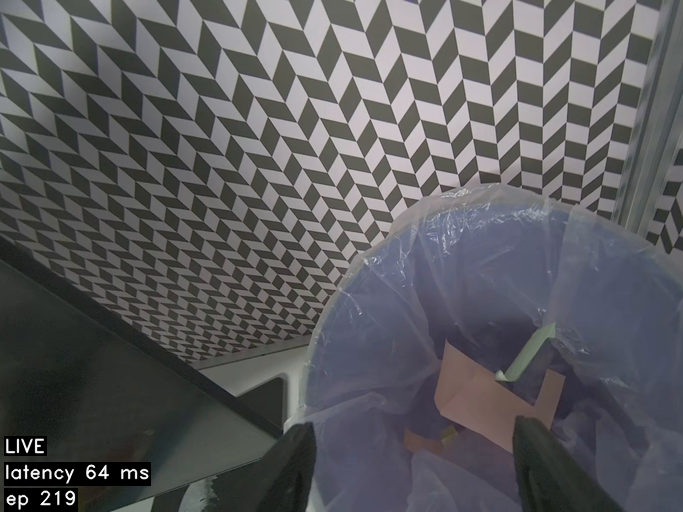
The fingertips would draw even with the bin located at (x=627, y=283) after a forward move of 97 millimetres.
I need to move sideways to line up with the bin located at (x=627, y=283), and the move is 152 millimetres to the right.
